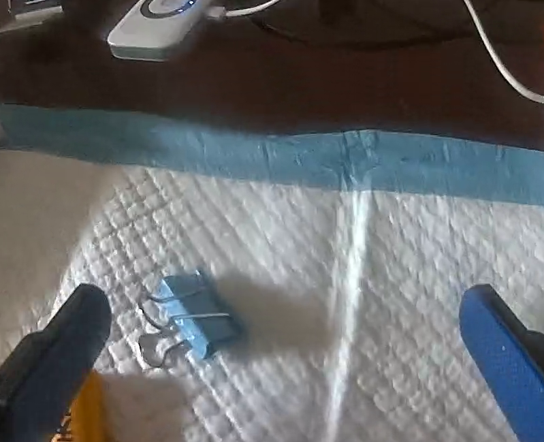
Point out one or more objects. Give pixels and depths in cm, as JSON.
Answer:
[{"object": "dark wooden bench", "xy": [425, 84], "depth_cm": 21.7}]

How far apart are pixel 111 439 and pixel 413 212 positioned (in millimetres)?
155

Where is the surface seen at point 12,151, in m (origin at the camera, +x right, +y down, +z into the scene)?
(-0.159, -0.037, 0.220)

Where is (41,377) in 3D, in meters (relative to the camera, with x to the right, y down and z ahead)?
(-0.049, 0.035, 0.076)

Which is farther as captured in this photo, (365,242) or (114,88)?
(114,88)

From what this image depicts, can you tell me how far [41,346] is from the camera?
0.081 meters

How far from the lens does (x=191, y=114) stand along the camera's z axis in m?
0.219

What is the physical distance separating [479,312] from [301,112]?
145mm

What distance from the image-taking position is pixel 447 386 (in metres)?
0.137

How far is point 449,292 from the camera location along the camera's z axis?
156mm

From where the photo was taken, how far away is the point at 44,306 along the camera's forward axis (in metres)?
0.168

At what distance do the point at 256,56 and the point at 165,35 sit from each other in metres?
0.060

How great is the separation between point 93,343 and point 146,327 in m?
0.063

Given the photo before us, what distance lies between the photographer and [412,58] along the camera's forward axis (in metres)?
0.229

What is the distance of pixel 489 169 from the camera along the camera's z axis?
17.9 cm

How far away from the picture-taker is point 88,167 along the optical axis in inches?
8.15

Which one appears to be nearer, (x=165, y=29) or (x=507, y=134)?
(x=507, y=134)

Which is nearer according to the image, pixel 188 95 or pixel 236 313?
pixel 236 313
